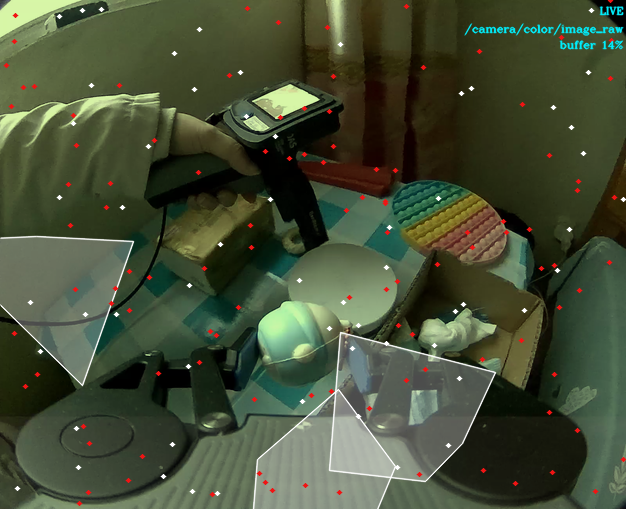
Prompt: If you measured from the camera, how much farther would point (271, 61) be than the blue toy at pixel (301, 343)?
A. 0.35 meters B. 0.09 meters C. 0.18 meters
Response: A.

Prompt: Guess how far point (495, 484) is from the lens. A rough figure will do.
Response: 0.03 meters

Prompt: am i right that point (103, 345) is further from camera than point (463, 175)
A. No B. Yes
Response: A.

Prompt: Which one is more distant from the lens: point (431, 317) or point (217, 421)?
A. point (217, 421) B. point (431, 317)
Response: B.

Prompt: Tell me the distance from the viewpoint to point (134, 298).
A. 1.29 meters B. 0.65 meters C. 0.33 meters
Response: C.

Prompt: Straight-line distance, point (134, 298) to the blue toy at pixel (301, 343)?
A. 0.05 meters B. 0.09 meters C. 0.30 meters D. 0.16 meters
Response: C.

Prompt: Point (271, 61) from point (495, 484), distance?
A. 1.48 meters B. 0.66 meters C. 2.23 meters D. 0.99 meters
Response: B.

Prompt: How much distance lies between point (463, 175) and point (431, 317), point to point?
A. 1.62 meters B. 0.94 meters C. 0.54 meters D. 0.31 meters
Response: B.

